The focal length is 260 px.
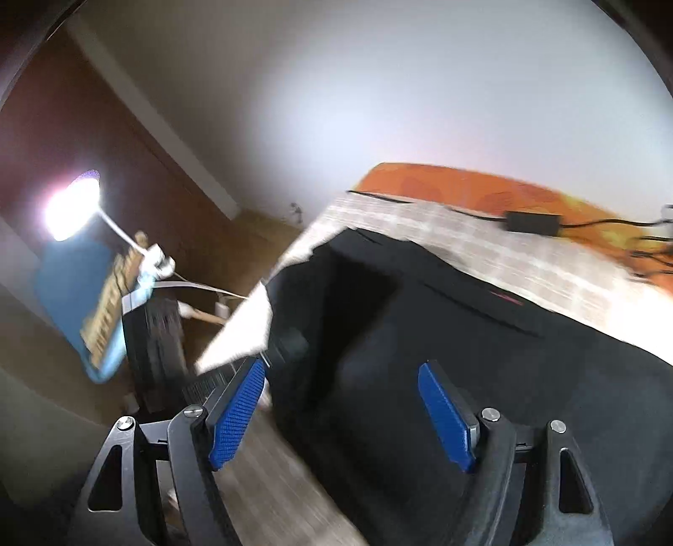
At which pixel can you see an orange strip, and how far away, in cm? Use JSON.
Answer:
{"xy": [463, 185], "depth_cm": 29.7}

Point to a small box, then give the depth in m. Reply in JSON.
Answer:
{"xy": [532, 223], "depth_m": 0.205}

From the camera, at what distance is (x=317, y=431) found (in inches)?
7.68

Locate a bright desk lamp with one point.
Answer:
(74, 210)

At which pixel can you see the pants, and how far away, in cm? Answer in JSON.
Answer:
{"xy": [463, 336], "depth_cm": 18.6}

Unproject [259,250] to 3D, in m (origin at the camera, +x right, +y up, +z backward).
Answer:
(-0.334, 0.163, -1.050)

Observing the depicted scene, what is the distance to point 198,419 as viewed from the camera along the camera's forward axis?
0.212ft

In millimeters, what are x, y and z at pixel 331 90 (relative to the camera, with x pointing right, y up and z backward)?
(-12, 324, -329)

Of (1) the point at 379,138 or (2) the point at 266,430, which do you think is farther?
(1) the point at 379,138

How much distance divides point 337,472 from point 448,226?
0.872ft

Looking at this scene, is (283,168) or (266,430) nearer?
(266,430)

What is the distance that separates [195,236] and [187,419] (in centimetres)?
136.4

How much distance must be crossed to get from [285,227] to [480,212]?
885mm

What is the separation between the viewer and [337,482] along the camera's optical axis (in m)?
0.16

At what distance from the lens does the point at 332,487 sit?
16.2 centimetres

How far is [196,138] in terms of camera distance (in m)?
0.85

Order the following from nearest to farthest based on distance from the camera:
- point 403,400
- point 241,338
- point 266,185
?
point 403,400 → point 241,338 → point 266,185

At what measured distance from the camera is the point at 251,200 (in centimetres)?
109.1

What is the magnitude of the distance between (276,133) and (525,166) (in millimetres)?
544

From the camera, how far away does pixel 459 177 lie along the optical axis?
1.008ft

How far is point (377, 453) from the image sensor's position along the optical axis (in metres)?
0.17
